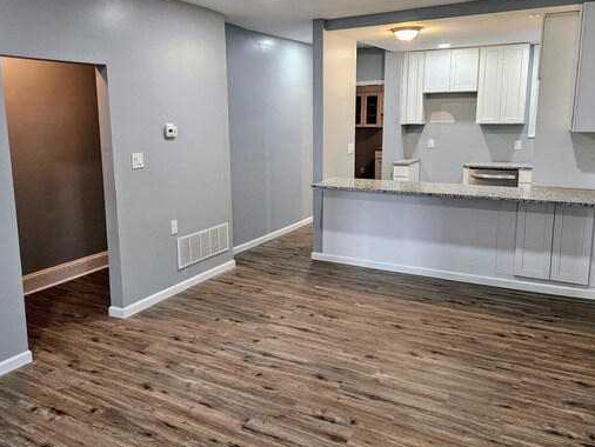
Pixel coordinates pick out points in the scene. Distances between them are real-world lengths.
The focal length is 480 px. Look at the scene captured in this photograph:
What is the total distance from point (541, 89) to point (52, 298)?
4737 millimetres

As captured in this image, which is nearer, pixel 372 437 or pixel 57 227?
pixel 372 437

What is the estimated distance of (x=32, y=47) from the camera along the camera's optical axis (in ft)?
9.39

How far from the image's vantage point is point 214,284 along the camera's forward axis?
15.0ft

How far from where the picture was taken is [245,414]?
2597 mm

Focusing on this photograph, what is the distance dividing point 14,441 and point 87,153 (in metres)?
3.08

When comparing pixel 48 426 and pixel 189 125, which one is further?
pixel 189 125

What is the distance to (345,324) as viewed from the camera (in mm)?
3703

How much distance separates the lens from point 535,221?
13.8 ft

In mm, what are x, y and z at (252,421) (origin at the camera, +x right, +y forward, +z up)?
(-239, 2536, -1035)

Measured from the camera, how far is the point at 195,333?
354cm

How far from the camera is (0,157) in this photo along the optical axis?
277 centimetres

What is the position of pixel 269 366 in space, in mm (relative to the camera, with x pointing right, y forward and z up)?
(-179, 3088, -912)

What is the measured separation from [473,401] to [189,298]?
2.45m

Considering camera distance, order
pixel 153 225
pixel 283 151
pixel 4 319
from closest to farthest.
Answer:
pixel 4 319 < pixel 153 225 < pixel 283 151

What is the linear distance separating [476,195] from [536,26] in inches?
80.5

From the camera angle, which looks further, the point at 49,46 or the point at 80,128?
the point at 80,128

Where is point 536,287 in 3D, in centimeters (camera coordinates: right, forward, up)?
(213, 436, -57)

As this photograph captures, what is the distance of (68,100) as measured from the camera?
447cm

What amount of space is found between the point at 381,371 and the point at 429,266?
196cm

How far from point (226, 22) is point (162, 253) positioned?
2.58 metres

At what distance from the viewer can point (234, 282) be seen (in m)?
4.61

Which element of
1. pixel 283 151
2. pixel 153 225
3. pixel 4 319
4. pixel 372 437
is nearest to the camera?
pixel 372 437
